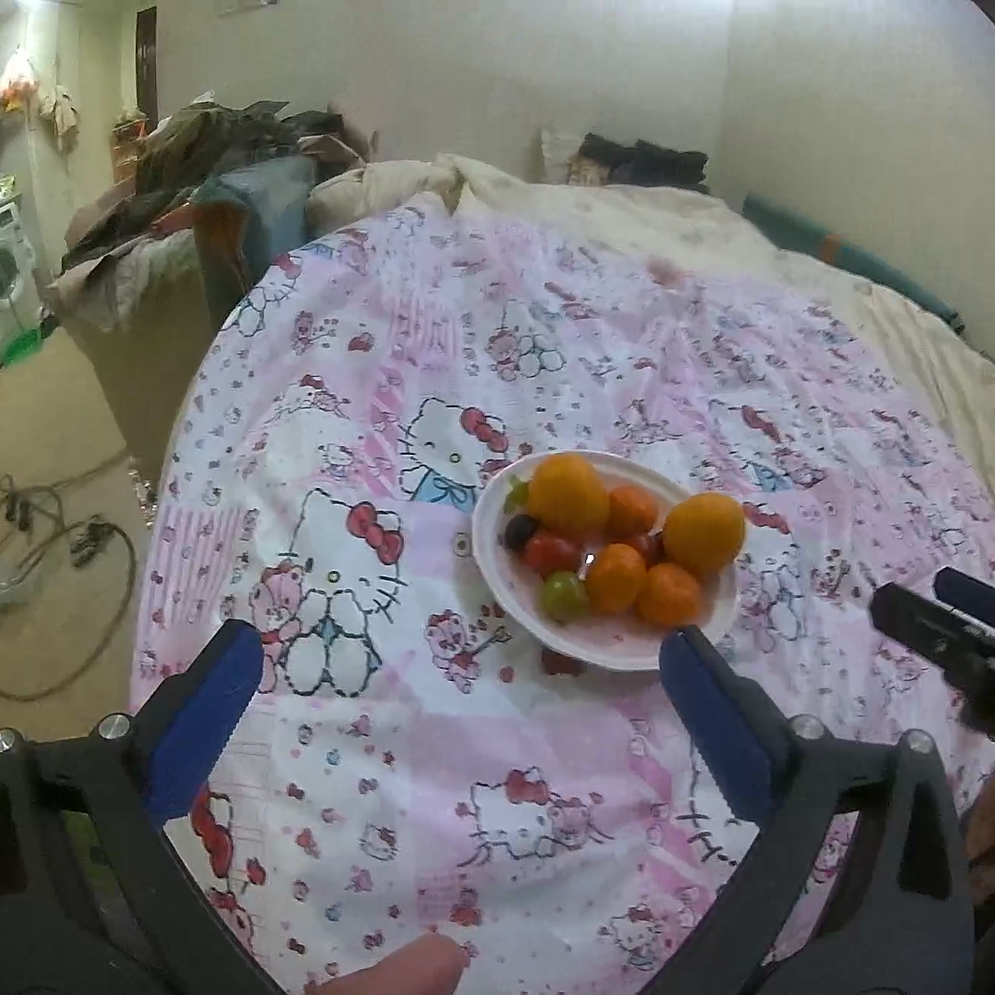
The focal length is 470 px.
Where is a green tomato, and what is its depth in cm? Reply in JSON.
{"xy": [562, 595], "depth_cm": 28.5}
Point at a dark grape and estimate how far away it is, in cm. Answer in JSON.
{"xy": [520, 530], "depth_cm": 32.0}
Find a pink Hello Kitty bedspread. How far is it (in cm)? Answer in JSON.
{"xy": [458, 804], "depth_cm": 19.6}
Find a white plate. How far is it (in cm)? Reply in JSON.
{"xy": [618, 651], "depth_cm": 27.0}
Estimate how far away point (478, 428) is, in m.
0.416
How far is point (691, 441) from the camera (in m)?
0.424
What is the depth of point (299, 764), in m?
0.196
